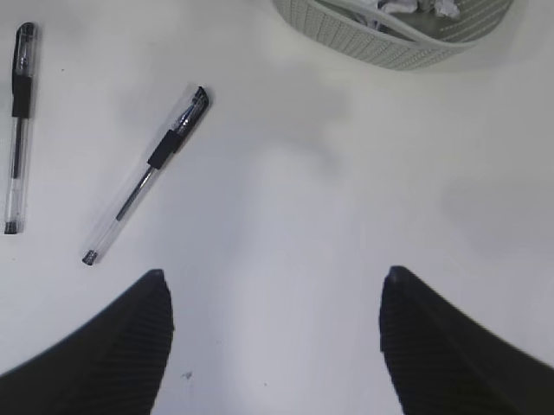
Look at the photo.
1. If I'm looking through this camera, how far away is the surface at (363, 154)? Round it. Tell me briefly.
Roughly 13 inches.
2. Of the surface at (531, 97) and the surface at (429, 334), which has the smaller depth? Tell me briefly.
Should be the surface at (429, 334).
3. How far away does the surface at (29, 130) sit from the point where this was shot? Round it. Tell me briefly.
Depth: 12 inches.
4. Which one is more in the foreground, the surface at (423, 347) or the surface at (132, 28)? Answer in a sentence.
That's the surface at (423, 347).
5. Would you say the surface at (479, 263) lies more than 30 inches from where the camera is?
no
6. How distant is the surface at (423, 347) from the surface at (531, 97)? Round it. Tell me briefly.
roughly 12 inches
7. Could you work out the distance between the surface at (429, 334) and the surface at (363, 154)? Round it. Tell me briefly.
About 10 inches apart.
